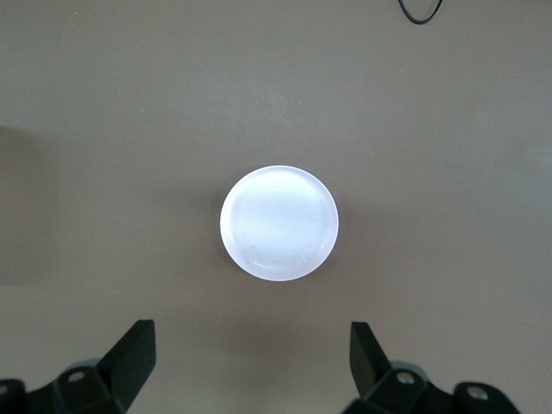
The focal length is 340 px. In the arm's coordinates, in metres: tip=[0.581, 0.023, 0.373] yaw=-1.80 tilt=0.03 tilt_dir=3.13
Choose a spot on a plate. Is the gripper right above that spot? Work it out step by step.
Plate: pixel (279, 215)
Going straight down, the gripper lands at: (267, 212)
Gap right in the picture ≈ 0.019 m
Gap up in the picture ≈ -0.005 m
Picture right, in the arm's axes = (cos(yaw), sin(yaw)) = (cos(-1.80), sin(-1.80)) = (-0.227, -0.974)
Picture up, in the arm's axes = (-sin(yaw), cos(yaw)) = (0.974, -0.227)
Move = gap right * picture right + gap up * picture up = 0.019 * (-0.227, -0.974) + (-0.005) * (0.974, -0.227) = (-0.009, -0.017) m
New position = tip + move = (0.581, 0.023) + (-0.009, -0.017) = (0.572, 0.006) m
Distance to move = sqrt((-0.009)^2 + (-0.017)^2) = 0.019 m
Lined up (within 0.02 m)? 0.019 < 0.02, so yes
